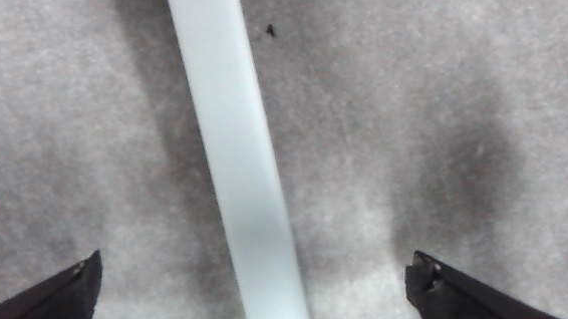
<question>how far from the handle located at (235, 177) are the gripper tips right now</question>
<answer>27 millimeters</answer>
